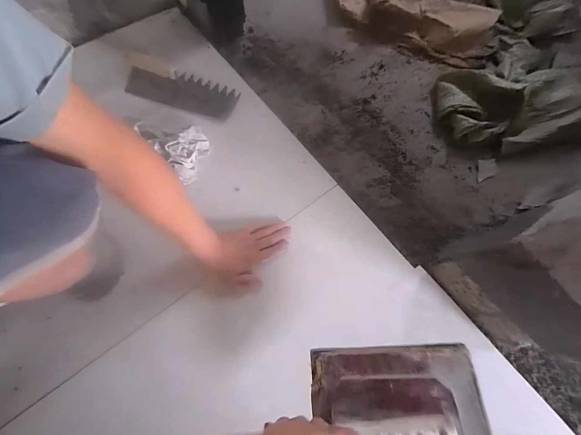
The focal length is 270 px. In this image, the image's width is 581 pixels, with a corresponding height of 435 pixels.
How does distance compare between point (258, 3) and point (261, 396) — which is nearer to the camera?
point (261, 396)

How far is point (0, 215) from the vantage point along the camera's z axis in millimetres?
183

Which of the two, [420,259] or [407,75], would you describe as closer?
[420,259]

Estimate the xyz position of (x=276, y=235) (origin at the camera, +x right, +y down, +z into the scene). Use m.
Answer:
(-0.029, 0.039, 0.564)

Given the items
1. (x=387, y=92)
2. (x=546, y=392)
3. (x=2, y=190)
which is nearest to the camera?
(x=2, y=190)

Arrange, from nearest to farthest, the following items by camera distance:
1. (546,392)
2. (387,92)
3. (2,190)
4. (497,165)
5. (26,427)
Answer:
(2,190)
(26,427)
(546,392)
(497,165)
(387,92)

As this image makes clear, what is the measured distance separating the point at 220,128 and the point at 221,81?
0.446 feet

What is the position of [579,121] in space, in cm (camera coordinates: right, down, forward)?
(78.3, -26.0, 72.4)

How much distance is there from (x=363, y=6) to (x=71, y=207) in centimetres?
103.9

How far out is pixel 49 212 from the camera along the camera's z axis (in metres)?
0.204

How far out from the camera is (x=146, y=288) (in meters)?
0.536

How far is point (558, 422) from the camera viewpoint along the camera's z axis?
491 millimetres

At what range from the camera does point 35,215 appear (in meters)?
0.197

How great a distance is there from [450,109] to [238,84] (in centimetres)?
58.4

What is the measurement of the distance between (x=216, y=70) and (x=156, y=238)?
1.515ft

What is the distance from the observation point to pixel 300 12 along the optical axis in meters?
0.874

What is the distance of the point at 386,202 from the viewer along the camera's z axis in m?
0.654

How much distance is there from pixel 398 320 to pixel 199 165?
0.546 meters

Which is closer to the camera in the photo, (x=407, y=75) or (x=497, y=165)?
(x=497, y=165)

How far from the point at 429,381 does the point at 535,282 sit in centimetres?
20.3

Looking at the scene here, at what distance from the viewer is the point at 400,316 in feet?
1.793

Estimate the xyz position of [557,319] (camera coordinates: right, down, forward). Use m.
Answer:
(0.376, 0.145, 0.376)

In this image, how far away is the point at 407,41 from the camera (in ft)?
2.860
